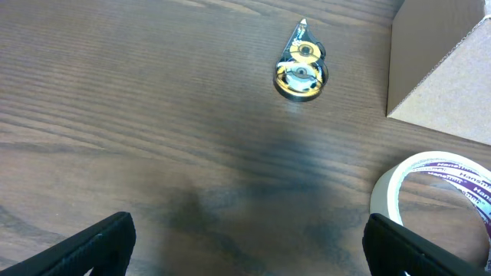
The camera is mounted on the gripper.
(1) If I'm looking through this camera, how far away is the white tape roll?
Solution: 173 mm.
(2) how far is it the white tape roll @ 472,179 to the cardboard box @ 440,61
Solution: 87 mm.
